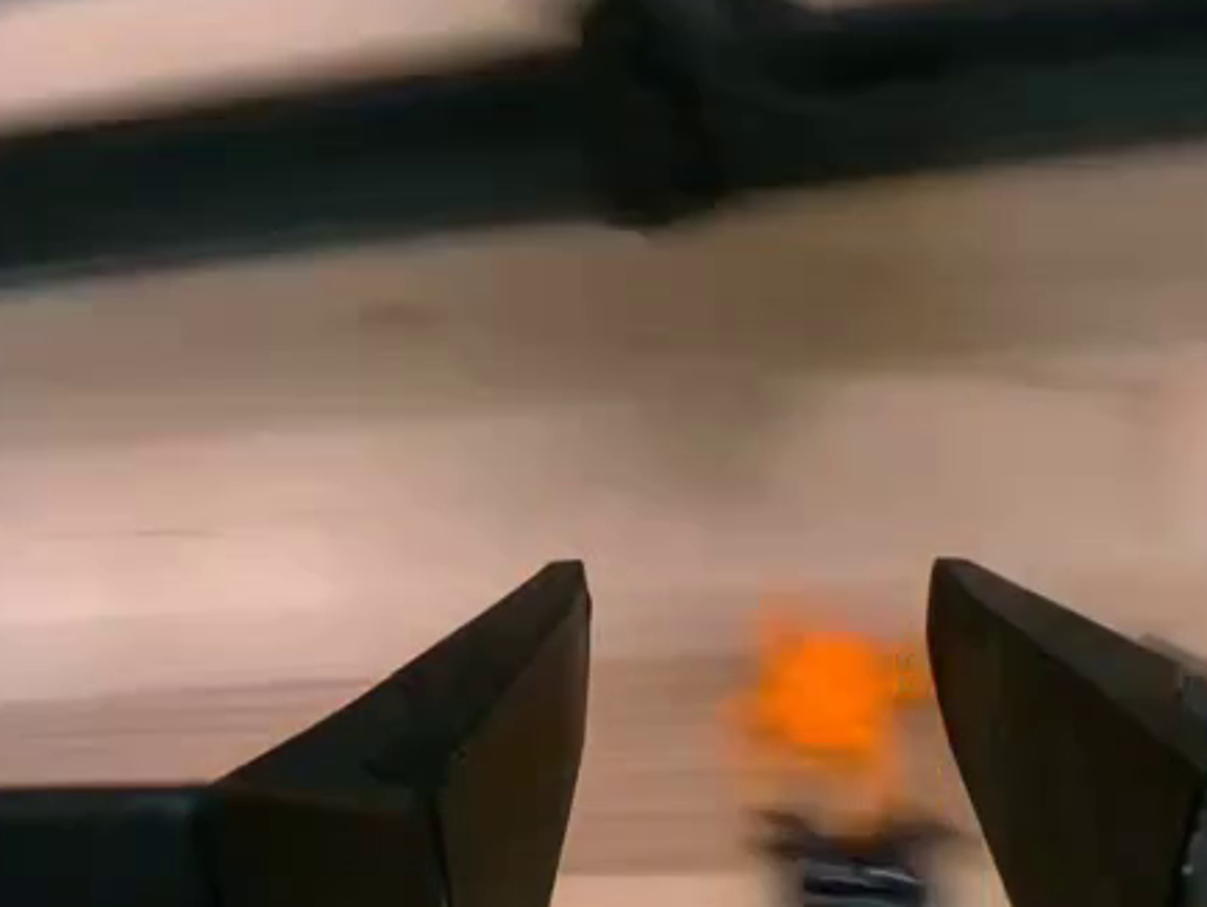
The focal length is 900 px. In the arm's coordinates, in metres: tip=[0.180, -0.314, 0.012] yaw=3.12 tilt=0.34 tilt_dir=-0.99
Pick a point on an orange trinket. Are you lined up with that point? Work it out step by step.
Orange trinket: at (830, 691)
Spot straight below the gripper: (785, 568)
Error right in the picture: about 0.006 m
Error up in the picture: about -0.017 m
Picture right, in the arm's axes = (cos(yaw), sin(yaw)) = (cos(3.12), sin(3.12)) = (-1.000, 0.022)
Picture up, in the arm's axes = (-sin(yaw), cos(yaw)) = (-0.022, -1.000)
Move = error right * picture right + error up * picture up = 0.006 * (-1.000, 0.022) + (-0.017) * (-0.022, -1.000) = (-0.006, 0.017) m
Target = tip + move = (0.180, -0.314) + (-0.006, 0.017) = (0.174, -0.297) m
Length of the move = sqrt((-0.006)^2 + 0.017^2) = 0.018 m
Lined up (within 0.02 m)? 0.018 < 0.02, so yes
